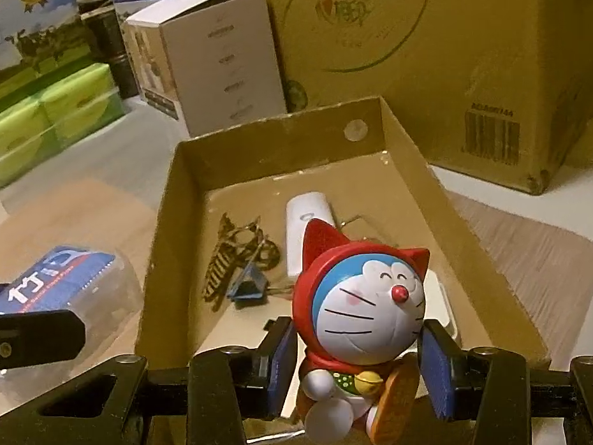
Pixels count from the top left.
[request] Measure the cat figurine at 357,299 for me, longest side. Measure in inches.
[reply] 2.2 inches
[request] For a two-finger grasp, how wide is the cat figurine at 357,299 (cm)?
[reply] 3.3 centimetres
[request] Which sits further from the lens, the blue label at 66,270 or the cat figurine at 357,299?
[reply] the blue label
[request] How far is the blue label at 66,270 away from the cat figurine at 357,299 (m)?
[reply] 0.132 metres
